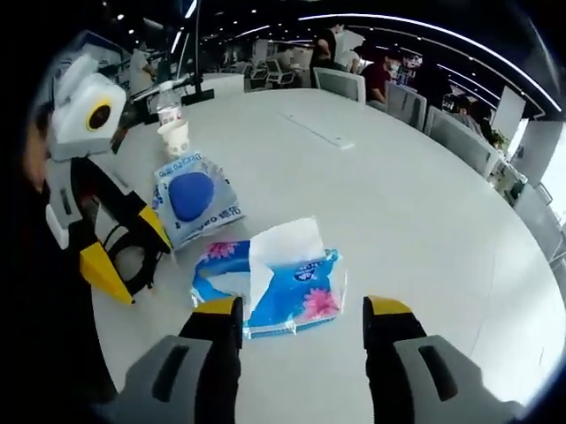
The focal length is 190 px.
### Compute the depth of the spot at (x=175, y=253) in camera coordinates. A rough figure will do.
212 millimeters.

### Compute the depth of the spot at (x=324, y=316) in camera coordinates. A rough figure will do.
158 millimeters.

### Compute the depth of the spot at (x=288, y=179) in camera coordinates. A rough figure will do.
337 millimeters.

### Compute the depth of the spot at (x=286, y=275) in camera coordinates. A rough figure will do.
157 millimeters.

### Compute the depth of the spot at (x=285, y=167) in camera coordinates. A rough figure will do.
363 millimeters.

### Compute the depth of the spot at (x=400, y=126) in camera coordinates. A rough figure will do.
725 millimeters.

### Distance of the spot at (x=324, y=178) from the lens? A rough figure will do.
350 millimeters.

